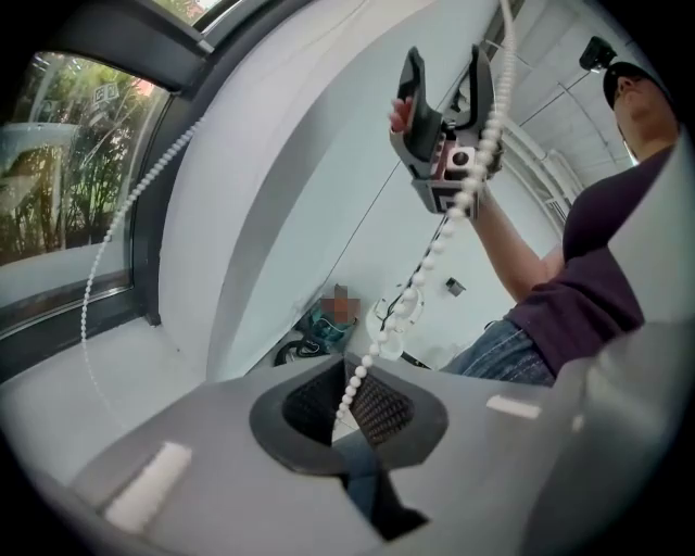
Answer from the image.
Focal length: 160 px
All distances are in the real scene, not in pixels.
**Between pixel column 316, row 237 and pixel column 256, row 344, how far is it?**
Roughly 0.54 metres.

**Between pixel column 464, row 241 and pixel column 220, row 365, how far is it?**
Roughly 2.09 metres.

**Between pixel column 355, row 291 and pixel column 297, row 331, how far is it?**
Roughly 0.74 metres.

